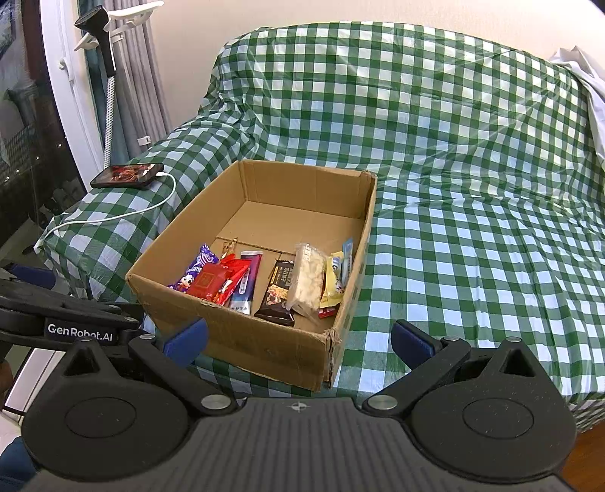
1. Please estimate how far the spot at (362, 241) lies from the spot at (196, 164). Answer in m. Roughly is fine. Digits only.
0.42
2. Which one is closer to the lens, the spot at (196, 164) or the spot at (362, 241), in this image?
spot at (362, 241)
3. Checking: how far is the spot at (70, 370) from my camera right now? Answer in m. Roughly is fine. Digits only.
0.06
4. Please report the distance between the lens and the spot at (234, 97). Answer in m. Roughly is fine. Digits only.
0.75
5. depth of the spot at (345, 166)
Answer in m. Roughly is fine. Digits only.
0.74
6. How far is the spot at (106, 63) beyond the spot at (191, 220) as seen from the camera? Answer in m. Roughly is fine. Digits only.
0.12
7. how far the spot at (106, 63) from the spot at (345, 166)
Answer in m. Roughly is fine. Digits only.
0.81
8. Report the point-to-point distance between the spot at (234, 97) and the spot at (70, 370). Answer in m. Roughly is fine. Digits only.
0.86
